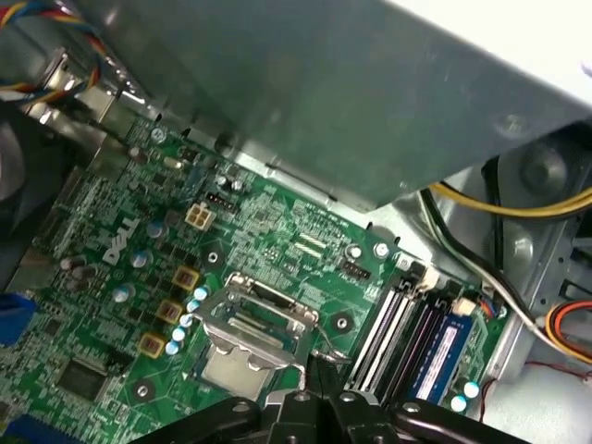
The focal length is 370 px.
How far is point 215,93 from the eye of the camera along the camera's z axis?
0.446 ft

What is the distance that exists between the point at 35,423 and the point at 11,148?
139 millimetres

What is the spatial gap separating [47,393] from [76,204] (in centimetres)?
9.5

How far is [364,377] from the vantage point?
0.614 feet

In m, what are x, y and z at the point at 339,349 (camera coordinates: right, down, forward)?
(0.023, 0.064, 0.191)

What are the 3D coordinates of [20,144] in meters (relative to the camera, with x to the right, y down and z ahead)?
(-0.092, -0.027, 0.120)

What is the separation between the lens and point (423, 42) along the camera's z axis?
0.197ft

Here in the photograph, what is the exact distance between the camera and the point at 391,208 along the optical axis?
208mm

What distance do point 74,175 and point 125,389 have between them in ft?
0.37

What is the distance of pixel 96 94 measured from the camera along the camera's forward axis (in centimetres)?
16.5

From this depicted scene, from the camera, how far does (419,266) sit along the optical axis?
177 mm

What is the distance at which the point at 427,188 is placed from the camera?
0.615 ft

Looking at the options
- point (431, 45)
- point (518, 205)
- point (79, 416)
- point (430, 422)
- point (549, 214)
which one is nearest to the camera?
point (431, 45)

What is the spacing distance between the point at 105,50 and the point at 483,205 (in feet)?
0.55

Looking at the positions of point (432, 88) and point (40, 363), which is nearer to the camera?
point (432, 88)

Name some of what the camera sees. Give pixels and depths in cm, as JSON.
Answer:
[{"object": "cpu", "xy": [242, 368], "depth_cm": 18.1}, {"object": "green motherboard", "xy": [102, 305], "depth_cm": 18.6}]

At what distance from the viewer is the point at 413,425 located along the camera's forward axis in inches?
3.80

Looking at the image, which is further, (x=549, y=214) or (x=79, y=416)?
(x=79, y=416)
